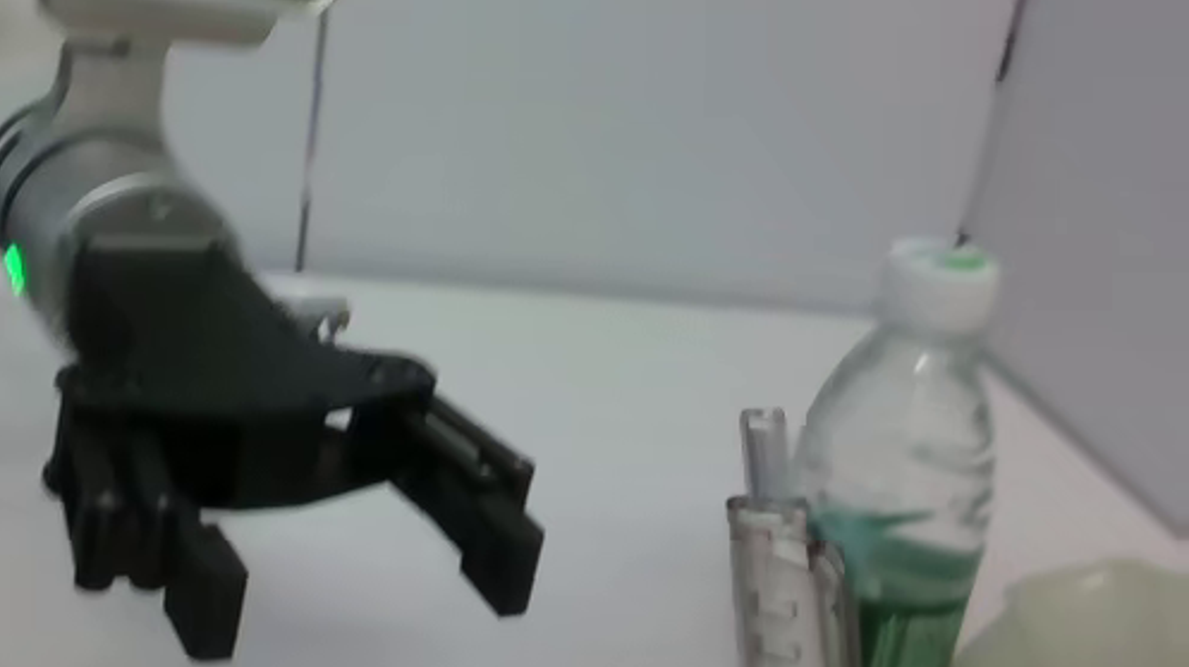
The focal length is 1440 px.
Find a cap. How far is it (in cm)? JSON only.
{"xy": [936, 280], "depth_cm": 40.4}
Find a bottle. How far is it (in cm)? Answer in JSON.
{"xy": [893, 457], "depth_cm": 41.4}
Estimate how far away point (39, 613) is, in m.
0.508
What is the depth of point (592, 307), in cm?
85.6
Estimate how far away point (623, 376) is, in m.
0.766
